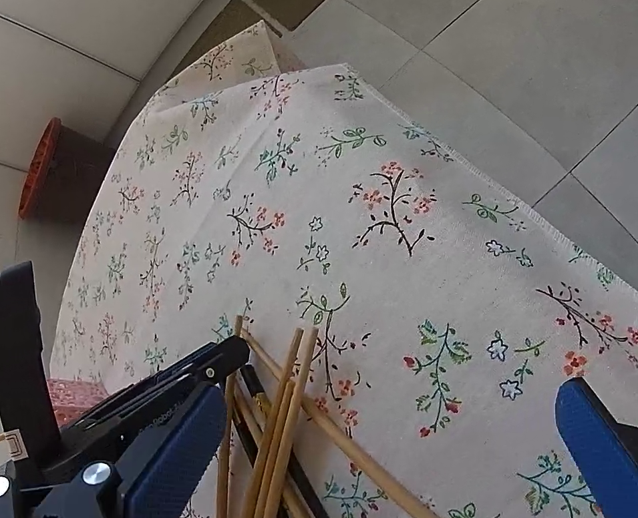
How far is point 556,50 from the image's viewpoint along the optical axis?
0.414 m

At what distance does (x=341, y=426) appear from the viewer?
0.206 m

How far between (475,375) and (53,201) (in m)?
1.010

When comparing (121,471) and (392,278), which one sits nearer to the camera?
(121,471)

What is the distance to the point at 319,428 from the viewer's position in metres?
0.215

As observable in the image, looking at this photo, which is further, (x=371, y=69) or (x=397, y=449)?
(x=371, y=69)

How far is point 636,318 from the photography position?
5.81 inches

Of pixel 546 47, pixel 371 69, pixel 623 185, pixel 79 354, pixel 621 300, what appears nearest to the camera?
pixel 621 300

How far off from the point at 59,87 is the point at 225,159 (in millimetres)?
949

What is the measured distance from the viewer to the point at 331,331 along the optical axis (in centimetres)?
22.1

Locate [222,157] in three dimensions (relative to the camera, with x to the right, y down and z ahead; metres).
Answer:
(-0.081, -0.082, 0.325)

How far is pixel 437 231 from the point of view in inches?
7.52

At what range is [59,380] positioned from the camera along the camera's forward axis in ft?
1.235

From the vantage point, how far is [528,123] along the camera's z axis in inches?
16.75

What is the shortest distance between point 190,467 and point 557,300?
15.5 centimetres

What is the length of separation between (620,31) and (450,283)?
1.546ft

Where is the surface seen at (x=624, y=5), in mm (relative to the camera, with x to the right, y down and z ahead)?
(383, -350, 355)

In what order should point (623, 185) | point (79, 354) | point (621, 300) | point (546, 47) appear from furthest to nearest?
1. point (79, 354)
2. point (546, 47)
3. point (623, 185)
4. point (621, 300)

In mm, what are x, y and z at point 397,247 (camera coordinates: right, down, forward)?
(39, -6, 203)

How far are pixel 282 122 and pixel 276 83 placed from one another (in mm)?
47

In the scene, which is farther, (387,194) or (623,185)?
(623,185)

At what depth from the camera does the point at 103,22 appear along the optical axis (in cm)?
82.9

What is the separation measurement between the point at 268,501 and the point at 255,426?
0.159ft
